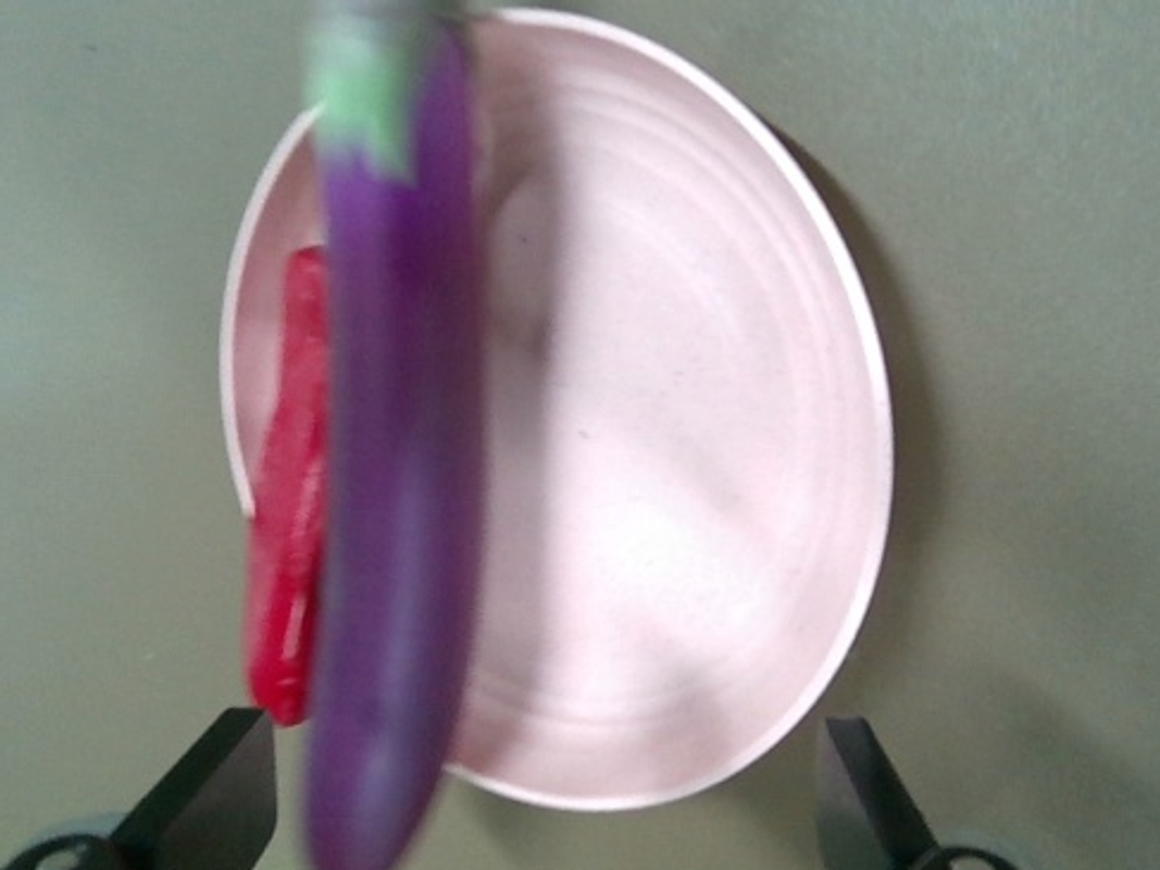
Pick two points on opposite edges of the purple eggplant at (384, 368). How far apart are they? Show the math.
Physical size ≈ 3.3 cm
Edge pixels: (332, 368), (479, 368)
Apparent size = 479 - 332 = 147 px
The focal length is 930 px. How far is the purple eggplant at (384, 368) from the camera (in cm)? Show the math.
Distance from the camera = focal length * physical size / apparent size = 930 * 3.3 / 147 = 20.9 cm
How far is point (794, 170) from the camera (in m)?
0.18
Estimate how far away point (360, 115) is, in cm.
18.5
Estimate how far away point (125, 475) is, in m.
0.35
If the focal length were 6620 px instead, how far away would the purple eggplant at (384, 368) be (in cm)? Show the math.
Distance from the camera = focal length * physical size / apparent size = 6620 * 3.3 / 147 = 148.6 cm
